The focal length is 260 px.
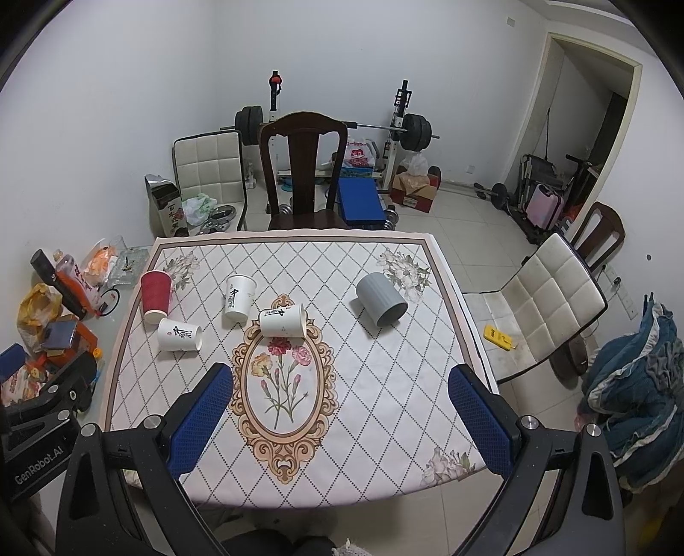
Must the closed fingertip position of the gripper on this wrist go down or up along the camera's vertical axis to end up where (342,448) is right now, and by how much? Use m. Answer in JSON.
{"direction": "down", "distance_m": 0.243}

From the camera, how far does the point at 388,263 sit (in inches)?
27.48

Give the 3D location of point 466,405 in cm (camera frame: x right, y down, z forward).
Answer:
(5.2, 4.8, 9.3)

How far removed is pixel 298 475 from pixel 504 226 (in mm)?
2745

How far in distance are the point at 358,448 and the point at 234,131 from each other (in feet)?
4.599

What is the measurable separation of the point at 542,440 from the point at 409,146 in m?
2.154

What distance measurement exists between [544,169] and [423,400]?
313.6cm

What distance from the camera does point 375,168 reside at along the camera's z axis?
211.7cm

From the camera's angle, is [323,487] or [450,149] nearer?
[323,487]

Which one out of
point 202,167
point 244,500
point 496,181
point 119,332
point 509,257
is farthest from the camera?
point 496,181

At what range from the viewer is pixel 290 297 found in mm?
599

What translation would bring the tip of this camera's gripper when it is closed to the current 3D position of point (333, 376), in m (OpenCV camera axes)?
(-0.014, 0.129, 0.363)

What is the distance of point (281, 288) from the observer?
2.009 feet

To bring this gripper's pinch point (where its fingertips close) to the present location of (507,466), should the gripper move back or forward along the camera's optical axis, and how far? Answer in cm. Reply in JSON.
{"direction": "back", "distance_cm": 7.4}

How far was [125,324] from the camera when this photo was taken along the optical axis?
49.6cm

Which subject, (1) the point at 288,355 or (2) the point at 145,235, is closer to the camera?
(1) the point at 288,355

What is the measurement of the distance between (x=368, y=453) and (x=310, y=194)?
1162 millimetres

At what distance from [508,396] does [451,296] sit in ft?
3.173

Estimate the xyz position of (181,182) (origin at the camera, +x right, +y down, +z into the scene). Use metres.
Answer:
(-0.881, -0.597, 1.173)

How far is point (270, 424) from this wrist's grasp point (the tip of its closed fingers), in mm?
379

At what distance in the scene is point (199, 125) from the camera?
1.318m

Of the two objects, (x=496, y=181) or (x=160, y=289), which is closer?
(x=160, y=289)

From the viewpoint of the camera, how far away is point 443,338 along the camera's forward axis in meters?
0.567

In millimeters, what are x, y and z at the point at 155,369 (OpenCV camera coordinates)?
(-399, 171, 447)

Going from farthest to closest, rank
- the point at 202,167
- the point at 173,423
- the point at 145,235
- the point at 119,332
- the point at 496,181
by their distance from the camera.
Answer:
the point at 496,181 > the point at 202,167 > the point at 145,235 > the point at 119,332 > the point at 173,423

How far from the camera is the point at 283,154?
2.062 m

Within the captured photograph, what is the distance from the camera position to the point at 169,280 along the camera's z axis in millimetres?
545
